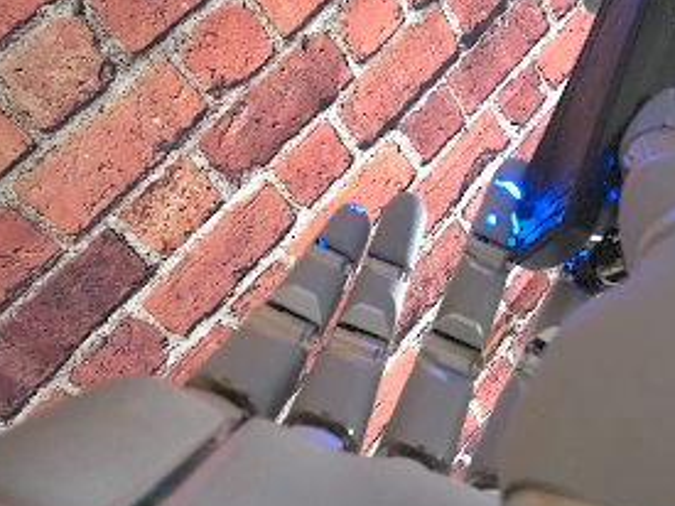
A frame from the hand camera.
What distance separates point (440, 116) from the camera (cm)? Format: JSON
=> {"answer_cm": 72.4}
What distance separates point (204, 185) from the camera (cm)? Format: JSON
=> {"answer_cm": 62.9}
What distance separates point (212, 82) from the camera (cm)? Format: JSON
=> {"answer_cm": 62.3}
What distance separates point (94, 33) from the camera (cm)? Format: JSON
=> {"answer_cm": 58.7}
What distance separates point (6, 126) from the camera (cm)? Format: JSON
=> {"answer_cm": 56.7}
